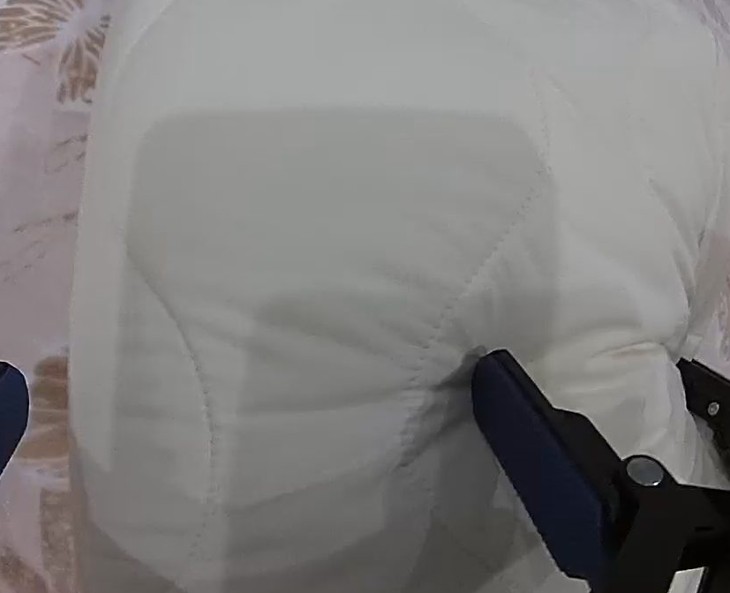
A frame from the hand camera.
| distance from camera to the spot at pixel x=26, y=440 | 16 cm |
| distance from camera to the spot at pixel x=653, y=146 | 13 cm |
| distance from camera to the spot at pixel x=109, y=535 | 10 cm |
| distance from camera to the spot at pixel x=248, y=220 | 10 cm |
